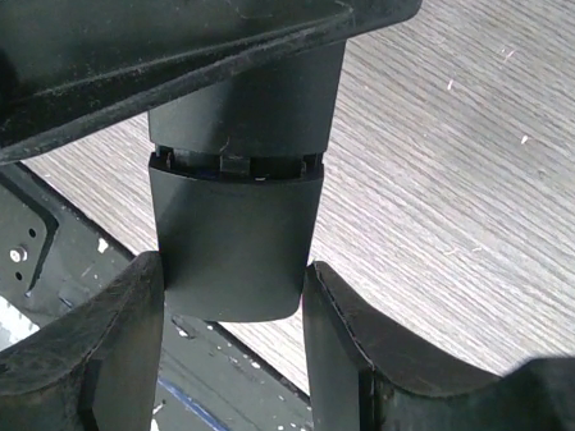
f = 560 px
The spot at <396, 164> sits twenty-four centimetres from the camera.
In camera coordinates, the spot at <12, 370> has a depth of seven centimetres.
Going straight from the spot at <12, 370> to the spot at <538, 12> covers twenty centimetres.
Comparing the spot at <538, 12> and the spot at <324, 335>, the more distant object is the spot at <538, 12>.
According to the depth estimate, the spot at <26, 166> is thirty-three centimetres from the camera.
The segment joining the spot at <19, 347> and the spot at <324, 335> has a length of five centimetres.
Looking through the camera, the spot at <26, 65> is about eight centimetres away.
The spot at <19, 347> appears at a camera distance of eight centimetres.
